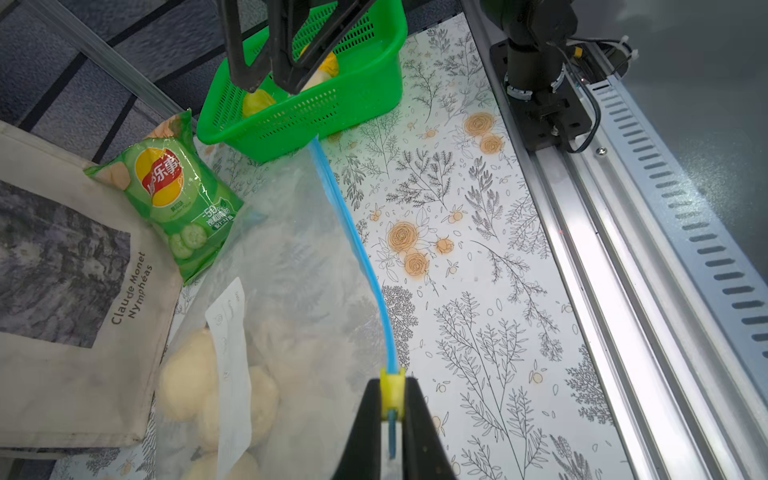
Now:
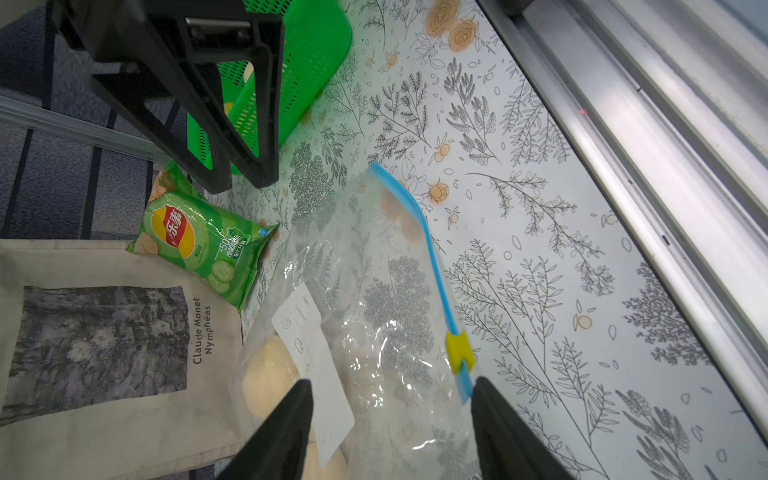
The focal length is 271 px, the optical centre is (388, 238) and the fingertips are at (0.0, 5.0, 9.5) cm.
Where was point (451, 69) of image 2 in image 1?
[477, 162]
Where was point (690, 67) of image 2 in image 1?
[628, 233]
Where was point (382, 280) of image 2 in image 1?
[372, 300]
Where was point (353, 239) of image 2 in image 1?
[351, 256]
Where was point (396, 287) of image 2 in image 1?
[384, 311]
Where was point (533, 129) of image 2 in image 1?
[528, 229]
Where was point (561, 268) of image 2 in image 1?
[528, 333]
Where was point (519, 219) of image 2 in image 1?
[504, 288]
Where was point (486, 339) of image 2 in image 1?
[457, 375]
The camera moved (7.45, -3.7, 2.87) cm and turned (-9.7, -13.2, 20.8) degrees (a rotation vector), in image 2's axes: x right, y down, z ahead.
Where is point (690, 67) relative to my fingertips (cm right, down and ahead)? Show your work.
Same point in image 1: (628, 233)
Lens distortion: small
Without the rotation = (628, 233) rotated by (9.7, 13.2, -20.8) degrees = (754, 48)
Shift in x = 754 − 690 = 64 px
Pixels from centre = 754 − 388 = 366 px
Depth = (focal length × move right − pixels from centre × move ahead) ÷ shift = (271 × 7.45 − 366 × 2.87) ÷ 64 = (2018.95 − 1050.42) ÷ 64 = 968.53 ÷ 64 = 15.1 cm
Right of the camera ≈ 17.0 cm
Down from the camera ≈ -8.9 cm
Offset = (right, down, depth) − fingertips = (17.0, -8.9, 15.1) − (0.0, 5.0, 9.5) = (17.0, -13.9, 5.6) cm
Between the fingers? no
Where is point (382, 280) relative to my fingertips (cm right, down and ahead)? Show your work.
Same point in image 1: (372, 300)
Lens distortion: small
Without the rotation = (372, 300) rotated by (9.7, 13.2, -20.8) degrees = (448, 245)
Shift in x = 448 − 382 = 66 px
Pixels from centre = 448 − 388 = 60 px
Depth = (focal length × move right − pixels from centre × move ahead) ÷ shift = (271 × 7.45 − 60 × 2.87) ÷ 66 = (2018.95 − 172.2) ÷ 66 = 1846.75 ÷ 66 = 28.0 cm
Right of the camera ≈ -0.6 cm
Down from the camera ≈ 4.1 cm
Offset = (right, down, depth) − fingertips = (-0.6, 4.1, 28.0) − (0.0, 5.0, 9.5) = (-0.6, -0.9, 18.5) cm
Between the fingers? no
